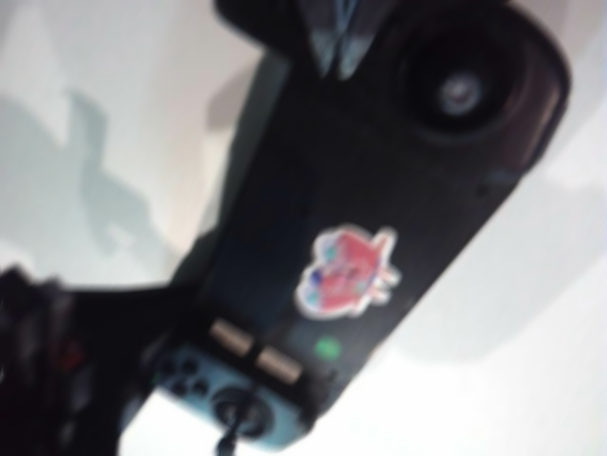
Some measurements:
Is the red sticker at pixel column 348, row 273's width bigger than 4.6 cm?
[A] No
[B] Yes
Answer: A
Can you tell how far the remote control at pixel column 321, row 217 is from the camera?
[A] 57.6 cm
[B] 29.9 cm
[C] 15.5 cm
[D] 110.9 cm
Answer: C
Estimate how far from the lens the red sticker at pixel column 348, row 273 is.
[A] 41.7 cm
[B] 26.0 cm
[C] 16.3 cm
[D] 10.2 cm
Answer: C
